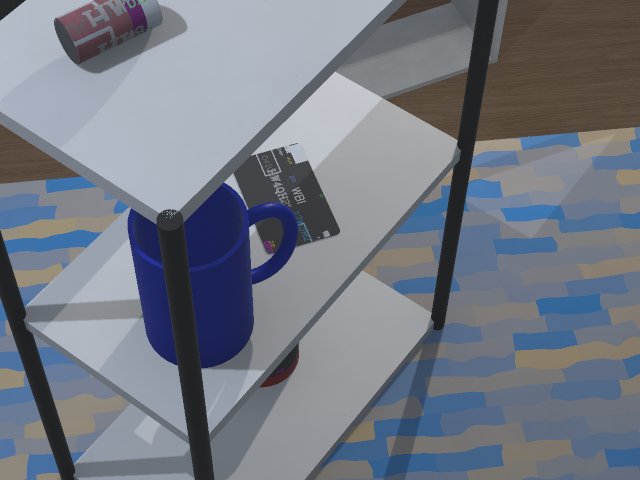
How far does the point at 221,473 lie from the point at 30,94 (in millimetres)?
478

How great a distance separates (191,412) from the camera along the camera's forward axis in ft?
2.56

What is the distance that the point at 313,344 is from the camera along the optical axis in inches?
45.07

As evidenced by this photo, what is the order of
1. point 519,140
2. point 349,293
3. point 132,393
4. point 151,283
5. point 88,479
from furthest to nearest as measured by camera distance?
point 519,140 → point 349,293 → point 88,479 → point 132,393 → point 151,283

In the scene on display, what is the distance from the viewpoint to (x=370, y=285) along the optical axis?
1.18 m

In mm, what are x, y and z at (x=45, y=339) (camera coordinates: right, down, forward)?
(-181, 66, 878)

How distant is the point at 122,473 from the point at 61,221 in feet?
0.89

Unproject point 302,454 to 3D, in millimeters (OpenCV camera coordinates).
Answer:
(-14, 175, 1084)

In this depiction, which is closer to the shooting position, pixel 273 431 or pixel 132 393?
pixel 132 393

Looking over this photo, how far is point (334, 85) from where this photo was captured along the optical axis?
3.287 ft

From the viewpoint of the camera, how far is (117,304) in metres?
0.89

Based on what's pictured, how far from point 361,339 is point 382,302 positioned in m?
0.04

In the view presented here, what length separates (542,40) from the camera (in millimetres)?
2544

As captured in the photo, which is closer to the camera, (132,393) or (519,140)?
(132,393)

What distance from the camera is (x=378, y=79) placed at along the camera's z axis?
2.46 meters

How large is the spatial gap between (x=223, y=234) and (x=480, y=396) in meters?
0.37

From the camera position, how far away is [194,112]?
67.5 centimetres
